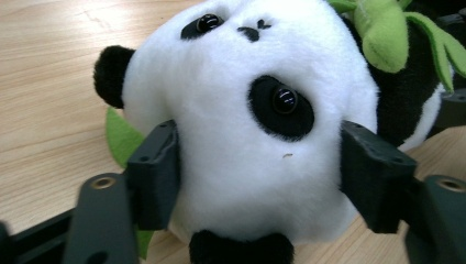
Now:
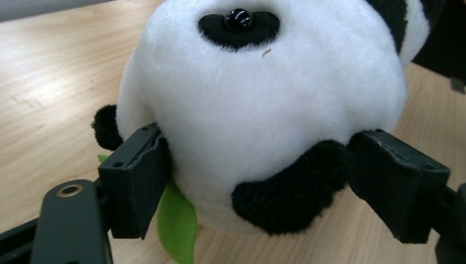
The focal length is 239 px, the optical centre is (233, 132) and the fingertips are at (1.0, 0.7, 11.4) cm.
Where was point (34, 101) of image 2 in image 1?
[105, 22]
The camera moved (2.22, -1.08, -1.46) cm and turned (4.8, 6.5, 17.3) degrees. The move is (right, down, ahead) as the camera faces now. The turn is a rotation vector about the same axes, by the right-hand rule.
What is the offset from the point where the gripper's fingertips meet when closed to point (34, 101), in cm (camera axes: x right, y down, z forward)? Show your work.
Match in image 1: (105, 22)
Lens distortion: small
Without the rotation = (105, 22) rotated by (-4.8, -6.5, -17.3) degrees = (46, 86)
Shift in y = 86 − 101 = -15 px
Pixels from centre = 86 − 132 = -46 px
Depth = (focal length × move down − pixels from centre × move ahead) / shift = (239 × (-1.08) − (-46) × (-1.46)) / (-15) = (-258.12 − 67.16) / (-15) = -325.28 / (-15) = 21.7 cm
Right of the camera = (x − centre x) × depth / focal length = (34 − 233) × 21.7 / 239 = -18.1 cm
Down from the camera = (y − centre y) × depth / focal length = (101 − 132) × 21.7 / 239 = -2.8 cm
Offset = (right, down, depth) − fingertips = (-18.1, -2.8, 21.7) − (1.0, 0.7, 11.4) = (-19.1, -3.5, 10.3) cm
Would the fingertips close on that exact spot? no
